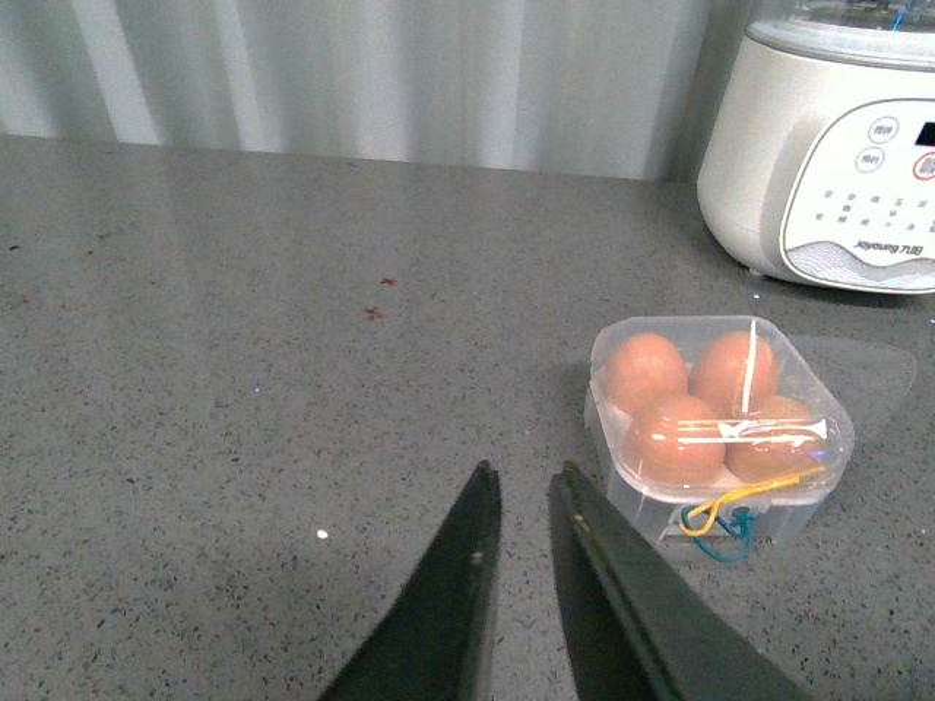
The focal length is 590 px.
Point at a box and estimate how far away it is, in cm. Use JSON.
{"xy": [706, 409], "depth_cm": 24.9}
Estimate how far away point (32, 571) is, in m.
0.238
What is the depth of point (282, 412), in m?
0.324
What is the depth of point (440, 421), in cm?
32.5
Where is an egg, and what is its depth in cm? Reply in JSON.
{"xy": [645, 371], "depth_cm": 27.9}
